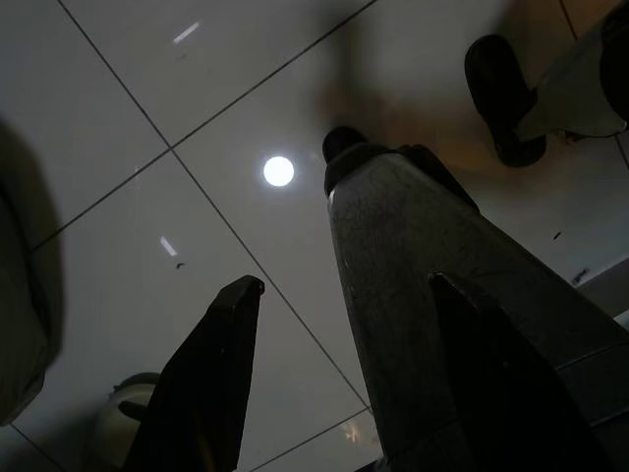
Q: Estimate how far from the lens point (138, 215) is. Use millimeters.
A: Its depth is about 629 mm.
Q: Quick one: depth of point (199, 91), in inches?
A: 22.8 in from the camera.
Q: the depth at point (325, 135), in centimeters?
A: The camera is 59.2 cm from point (325, 135).
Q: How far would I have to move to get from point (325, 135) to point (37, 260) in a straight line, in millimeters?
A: The distance is about 515 mm.
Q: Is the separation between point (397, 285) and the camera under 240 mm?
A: yes
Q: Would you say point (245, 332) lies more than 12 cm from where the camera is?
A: no
